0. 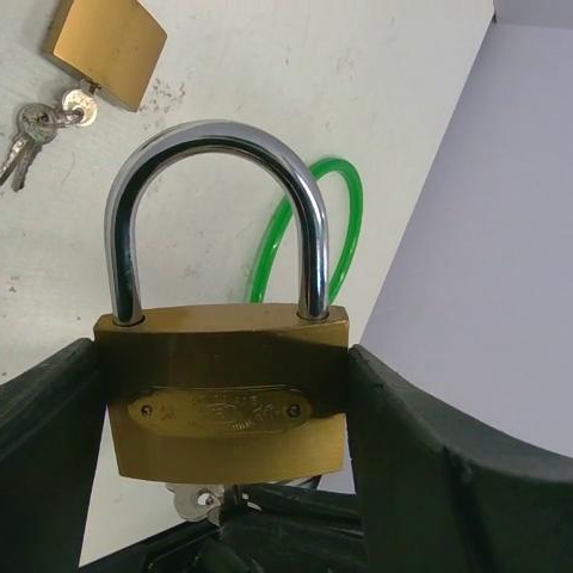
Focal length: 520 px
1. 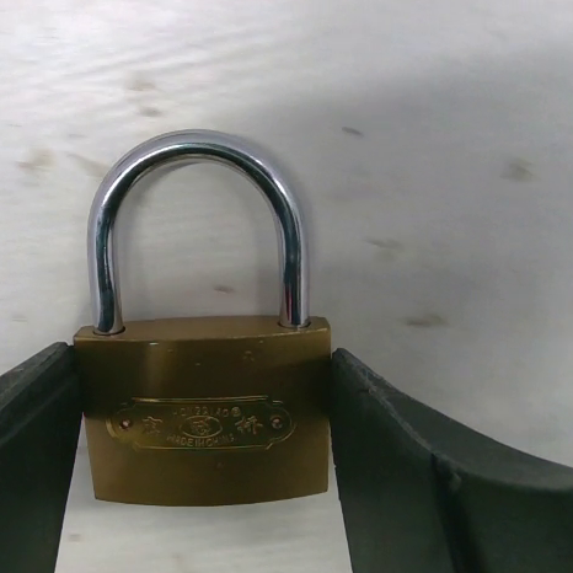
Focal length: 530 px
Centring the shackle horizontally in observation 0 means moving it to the right.
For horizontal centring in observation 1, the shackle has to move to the right.
